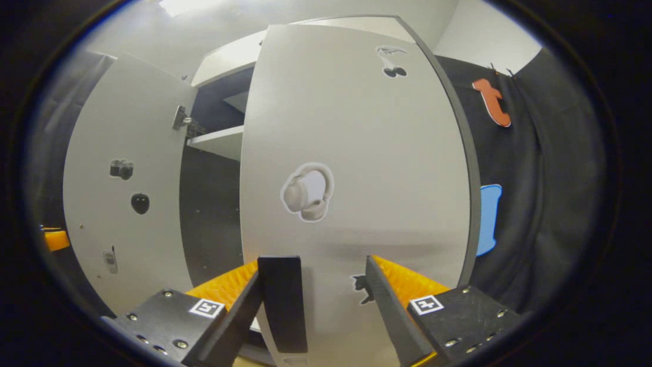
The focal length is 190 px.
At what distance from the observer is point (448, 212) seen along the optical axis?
0.585 feet

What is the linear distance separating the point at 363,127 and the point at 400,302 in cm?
18.5

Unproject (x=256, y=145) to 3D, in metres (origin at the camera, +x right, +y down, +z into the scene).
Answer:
(-0.081, -0.050, 0.205)

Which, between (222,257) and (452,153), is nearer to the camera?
(452,153)

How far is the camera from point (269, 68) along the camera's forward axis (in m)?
0.22

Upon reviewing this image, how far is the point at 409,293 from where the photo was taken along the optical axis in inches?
3.45

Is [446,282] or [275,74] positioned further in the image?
[275,74]

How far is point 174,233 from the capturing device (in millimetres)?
275

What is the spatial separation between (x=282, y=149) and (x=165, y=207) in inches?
10.94

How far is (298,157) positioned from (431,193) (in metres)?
0.15

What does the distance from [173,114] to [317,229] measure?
1.224ft

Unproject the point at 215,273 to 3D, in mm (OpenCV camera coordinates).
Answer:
(-284, 270, 377)

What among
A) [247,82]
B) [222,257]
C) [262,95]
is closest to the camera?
[262,95]

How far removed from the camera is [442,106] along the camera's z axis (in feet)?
0.63

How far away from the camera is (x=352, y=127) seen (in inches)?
7.76

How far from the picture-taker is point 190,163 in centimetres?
33.9

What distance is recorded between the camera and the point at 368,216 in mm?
184

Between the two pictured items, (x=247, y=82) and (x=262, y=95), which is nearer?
(x=262, y=95)

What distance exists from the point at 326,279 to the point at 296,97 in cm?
24.2

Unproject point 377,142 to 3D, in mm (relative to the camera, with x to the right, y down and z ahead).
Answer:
(56, -50, 193)

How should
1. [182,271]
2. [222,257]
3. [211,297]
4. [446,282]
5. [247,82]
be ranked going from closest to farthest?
[211,297], [446,282], [182,271], [247,82], [222,257]

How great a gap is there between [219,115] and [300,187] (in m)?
0.39

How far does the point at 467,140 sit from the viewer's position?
0.18 m
